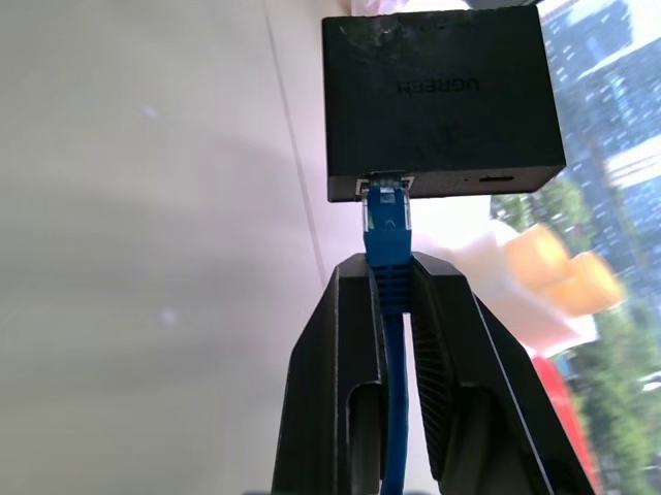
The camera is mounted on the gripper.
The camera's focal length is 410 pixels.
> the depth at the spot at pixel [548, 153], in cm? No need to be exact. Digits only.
9
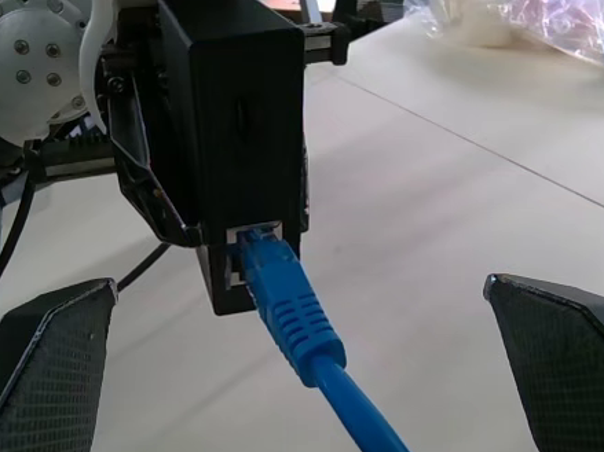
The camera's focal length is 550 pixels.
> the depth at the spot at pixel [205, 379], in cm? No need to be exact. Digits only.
28
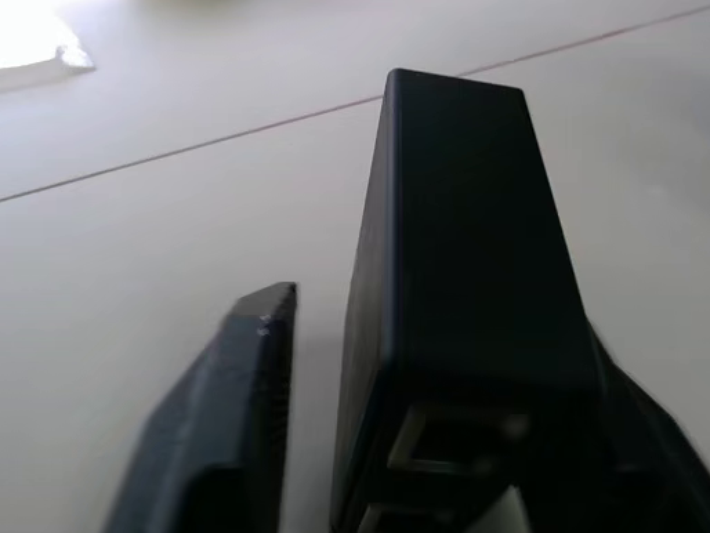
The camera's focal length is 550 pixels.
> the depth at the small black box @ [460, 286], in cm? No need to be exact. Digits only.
7
